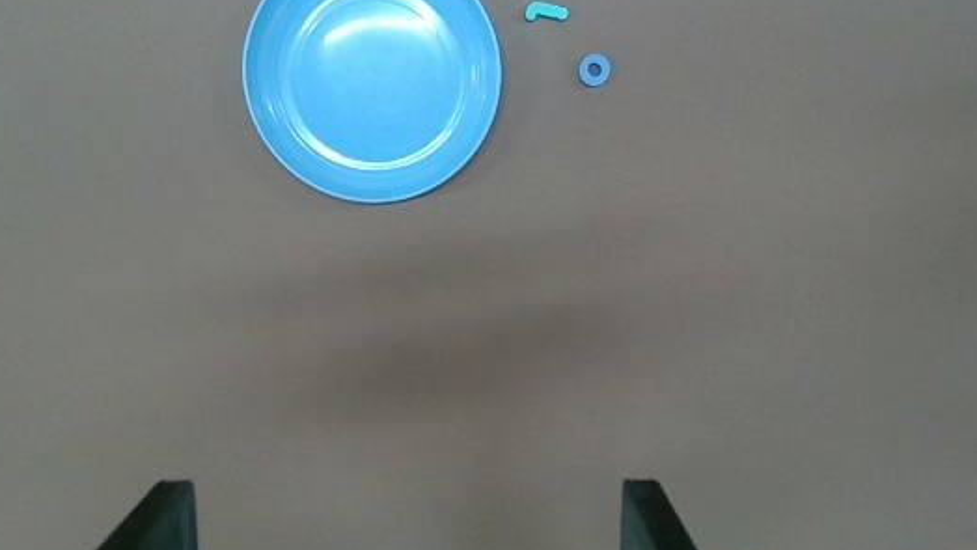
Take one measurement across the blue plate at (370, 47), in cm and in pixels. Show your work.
Actual size ≈ 19.6 cm
Opposite edges: (245, 71), (500, 71)
Size in pixels = 500 - 245 = 255 px
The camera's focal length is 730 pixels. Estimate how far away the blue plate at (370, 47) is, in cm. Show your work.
Distance = focal length × actual size / size in pixels = 730 × 19.6 / 255 = 56.1 cm
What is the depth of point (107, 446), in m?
0.630
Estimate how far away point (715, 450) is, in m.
0.645
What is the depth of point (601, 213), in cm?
60.2
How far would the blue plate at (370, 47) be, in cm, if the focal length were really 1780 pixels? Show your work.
Distance = focal length × actual size / size in pixels = 1780 × 19.6 / 255 = 136.8 cm
